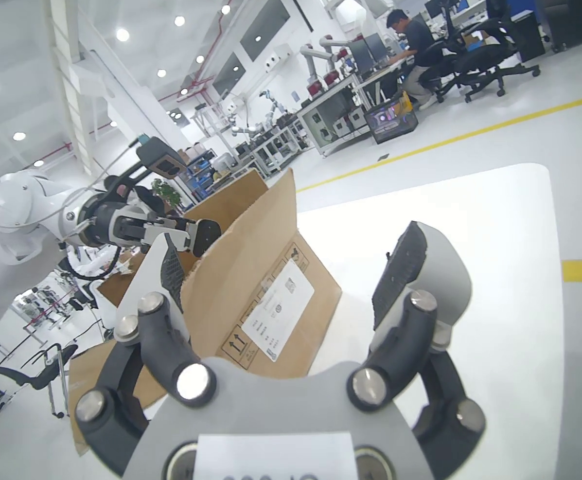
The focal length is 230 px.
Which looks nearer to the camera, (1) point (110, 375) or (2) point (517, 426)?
(1) point (110, 375)

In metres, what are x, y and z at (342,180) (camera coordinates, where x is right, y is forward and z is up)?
(0.593, 2.792, 0.698)

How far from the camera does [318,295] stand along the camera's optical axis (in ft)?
1.27

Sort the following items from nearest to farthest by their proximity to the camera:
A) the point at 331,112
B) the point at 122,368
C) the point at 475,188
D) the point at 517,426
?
the point at 122,368 < the point at 517,426 < the point at 475,188 < the point at 331,112

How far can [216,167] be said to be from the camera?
19.817 ft

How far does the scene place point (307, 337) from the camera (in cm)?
35.9

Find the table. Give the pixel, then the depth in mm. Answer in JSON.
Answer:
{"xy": [471, 210], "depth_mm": 401}

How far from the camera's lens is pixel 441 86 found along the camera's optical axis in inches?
117.54

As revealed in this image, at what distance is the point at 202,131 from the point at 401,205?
22.709ft

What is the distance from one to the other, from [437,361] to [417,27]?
3856 millimetres

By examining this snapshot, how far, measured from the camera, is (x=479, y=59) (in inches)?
86.20

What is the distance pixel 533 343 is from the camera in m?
0.22

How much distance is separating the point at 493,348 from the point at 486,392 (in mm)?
48

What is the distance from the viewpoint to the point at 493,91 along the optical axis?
2.21 metres

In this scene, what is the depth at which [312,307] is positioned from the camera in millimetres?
372

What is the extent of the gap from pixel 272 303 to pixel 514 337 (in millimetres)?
278

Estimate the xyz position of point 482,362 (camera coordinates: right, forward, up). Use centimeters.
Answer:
(20.3, 24.1, -13.0)

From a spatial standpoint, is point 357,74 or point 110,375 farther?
point 357,74
